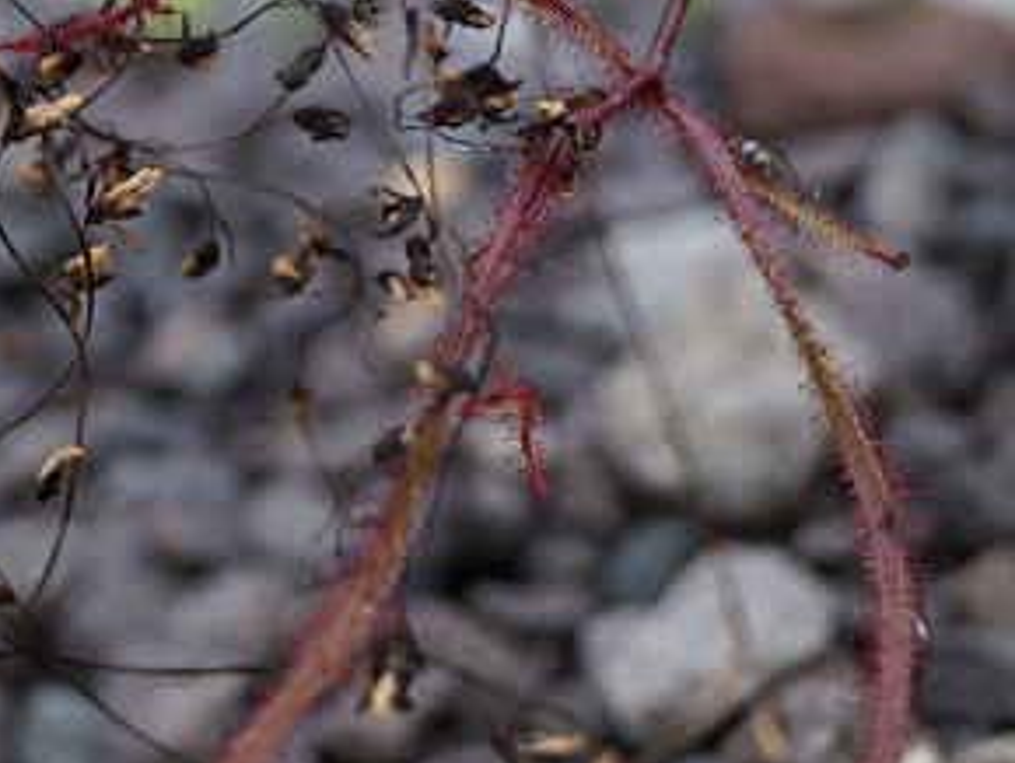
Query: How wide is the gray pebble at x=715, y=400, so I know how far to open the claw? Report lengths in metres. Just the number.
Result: 0.037
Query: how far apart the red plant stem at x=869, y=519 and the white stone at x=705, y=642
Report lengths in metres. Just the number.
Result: 0.090
